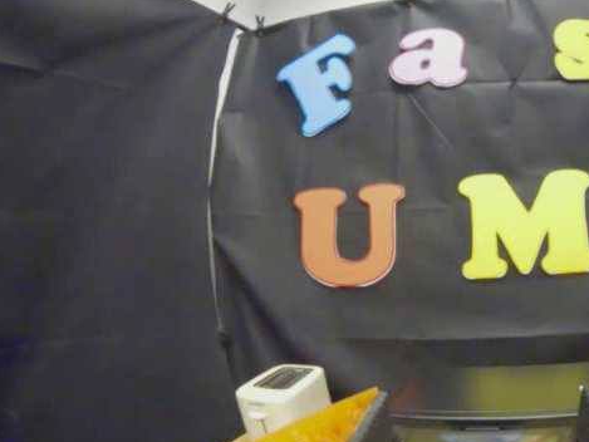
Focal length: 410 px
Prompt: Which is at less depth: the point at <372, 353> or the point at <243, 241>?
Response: the point at <372, 353>

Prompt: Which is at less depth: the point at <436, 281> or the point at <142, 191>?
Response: the point at <436, 281>

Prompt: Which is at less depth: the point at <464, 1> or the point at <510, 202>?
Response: the point at <510, 202>

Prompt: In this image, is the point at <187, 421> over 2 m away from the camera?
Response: no

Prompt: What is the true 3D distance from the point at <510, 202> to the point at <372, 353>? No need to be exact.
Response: 0.56 m

